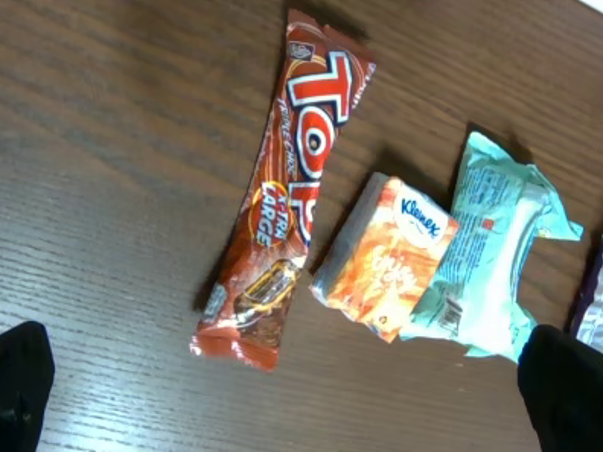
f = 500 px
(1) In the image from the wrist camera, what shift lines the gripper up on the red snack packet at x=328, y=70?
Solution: 21 millimetres to the right, then 17 millimetres up
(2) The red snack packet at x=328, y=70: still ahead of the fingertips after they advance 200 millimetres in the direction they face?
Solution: No
